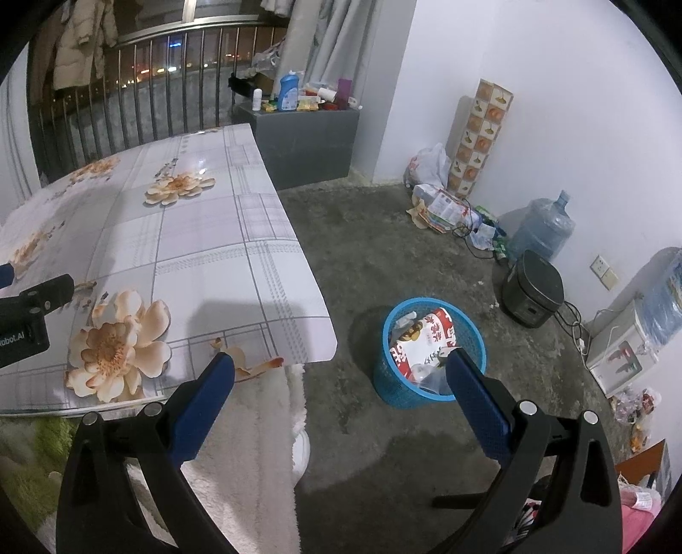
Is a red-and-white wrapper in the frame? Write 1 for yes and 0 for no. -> 1
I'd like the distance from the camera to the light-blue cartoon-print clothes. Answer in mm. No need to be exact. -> I can't see the light-blue cartoon-print clothes here.
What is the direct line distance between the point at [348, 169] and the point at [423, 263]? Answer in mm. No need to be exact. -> 739 mm.
